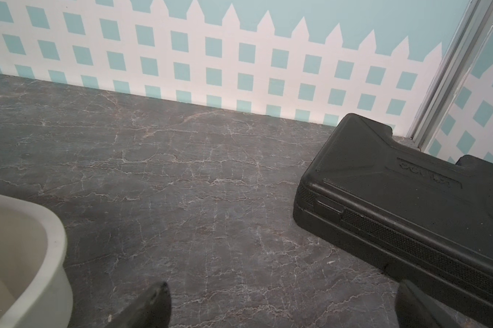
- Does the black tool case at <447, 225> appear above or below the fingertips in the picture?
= above
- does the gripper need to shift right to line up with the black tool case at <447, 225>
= yes
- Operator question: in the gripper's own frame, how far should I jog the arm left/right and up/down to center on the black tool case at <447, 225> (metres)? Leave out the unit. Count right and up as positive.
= [0.140, -0.053]
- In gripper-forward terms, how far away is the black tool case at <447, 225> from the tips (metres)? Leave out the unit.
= 0.106
